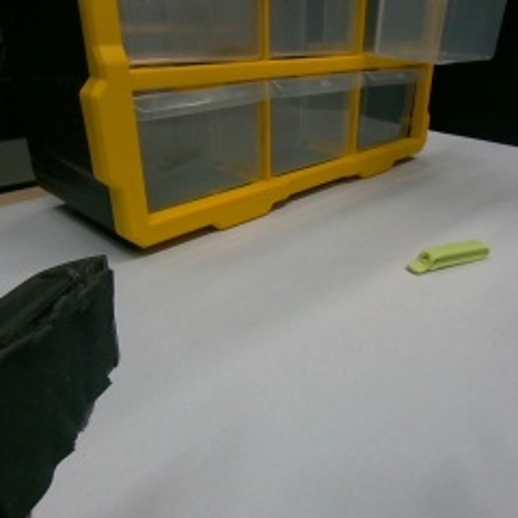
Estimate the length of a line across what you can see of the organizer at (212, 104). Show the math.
Real size ≈ 41.1 cm
Edges: (26, 123), (426, 123)
Apparent size = 426 - 26 = 400 px
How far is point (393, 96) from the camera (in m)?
0.506
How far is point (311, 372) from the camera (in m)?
0.225
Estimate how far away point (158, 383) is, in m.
0.215
